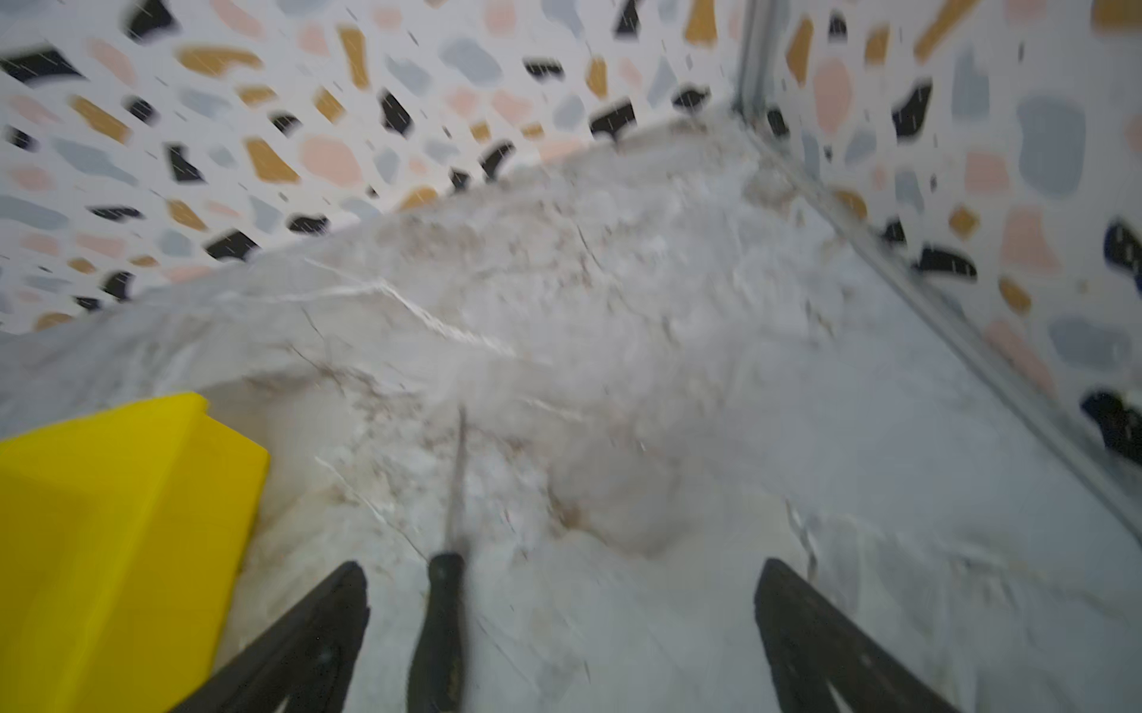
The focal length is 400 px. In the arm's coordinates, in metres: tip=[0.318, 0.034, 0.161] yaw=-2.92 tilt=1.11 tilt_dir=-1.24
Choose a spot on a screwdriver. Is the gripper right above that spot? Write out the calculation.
Screwdriver: pixel (442, 618)
Going straight down, the gripper lands at: (618, 626)
Error right in the image ≈ -0.093 m
Error up in the image ≈ 0.004 m
Image right, in the arm's axes = (cos(yaw), sin(yaw)) = (cos(-2.92), sin(-2.92)) = (-0.976, -0.220)
Image up, in the arm's axes = (-sin(yaw), cos(yaw)) = (0.220, -0.976)
Move = error right × image right + error up × image up = -0.093 × (-0.976, -0.220) + 0.004 × (0.220, -0.976) = (0.092, 0.017) m
New position = tip + move = (0.318, 0.034) + (0.092, 0.017) = (0.410, 0.051) m
Distance to move = √(0.092² + 0.017²) = 0.094 m
Lined up (within 0.02 m)? 0.094 ≥ 0.02, so no
